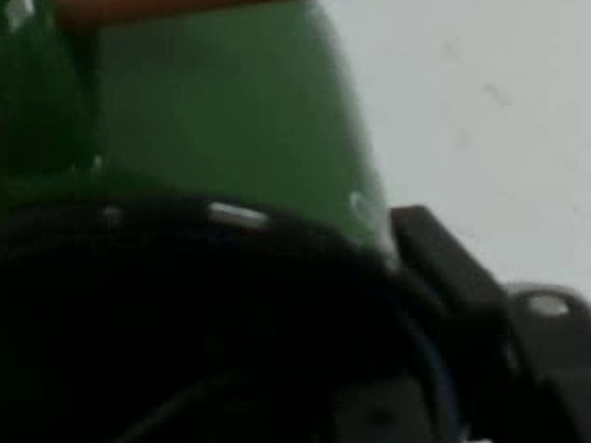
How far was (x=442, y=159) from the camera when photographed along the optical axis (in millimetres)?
336

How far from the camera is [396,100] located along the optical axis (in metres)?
0.343

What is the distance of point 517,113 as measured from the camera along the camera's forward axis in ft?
1.172

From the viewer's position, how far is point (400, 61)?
13.94 inches

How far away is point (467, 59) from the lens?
364 millimetres

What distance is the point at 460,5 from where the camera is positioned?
0.378 metres

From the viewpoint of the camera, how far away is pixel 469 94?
1.163 feet

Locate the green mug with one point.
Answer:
[217,96]

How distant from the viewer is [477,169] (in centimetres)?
33.8
